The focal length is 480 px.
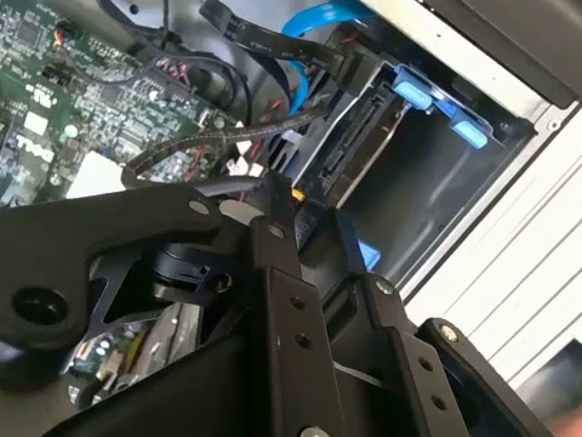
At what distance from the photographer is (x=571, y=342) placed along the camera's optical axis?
672mm

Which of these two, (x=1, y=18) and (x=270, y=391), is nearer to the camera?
(x=270, y=391)

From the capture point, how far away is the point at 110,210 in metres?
0.09

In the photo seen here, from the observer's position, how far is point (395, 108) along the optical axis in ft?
0.67

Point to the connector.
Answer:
(297, 198)

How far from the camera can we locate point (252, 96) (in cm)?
33.4

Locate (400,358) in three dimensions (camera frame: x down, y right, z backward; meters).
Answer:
(0.028, 0.022, -0.094)

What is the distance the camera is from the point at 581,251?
0.42m

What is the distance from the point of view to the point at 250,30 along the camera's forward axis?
0.14 metres

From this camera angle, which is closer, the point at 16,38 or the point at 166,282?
the point at 166,282

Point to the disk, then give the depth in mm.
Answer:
[365, 138], 211 mm

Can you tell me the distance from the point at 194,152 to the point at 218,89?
47mm

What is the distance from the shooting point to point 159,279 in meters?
0.10

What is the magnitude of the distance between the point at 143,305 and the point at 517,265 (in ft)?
1.28

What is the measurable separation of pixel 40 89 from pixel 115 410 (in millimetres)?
315

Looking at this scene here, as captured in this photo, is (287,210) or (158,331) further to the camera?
(158,331)

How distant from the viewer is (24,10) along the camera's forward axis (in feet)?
0.98

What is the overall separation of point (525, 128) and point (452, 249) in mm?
60

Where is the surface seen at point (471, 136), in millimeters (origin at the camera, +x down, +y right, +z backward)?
(-34, 75, -201)
